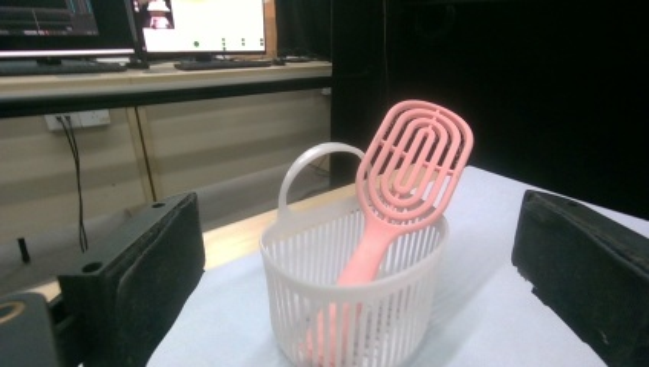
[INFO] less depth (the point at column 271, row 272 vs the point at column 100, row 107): The point at column 271, row 272.
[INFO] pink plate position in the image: Pink plate not found.
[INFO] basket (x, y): column 352, row 305
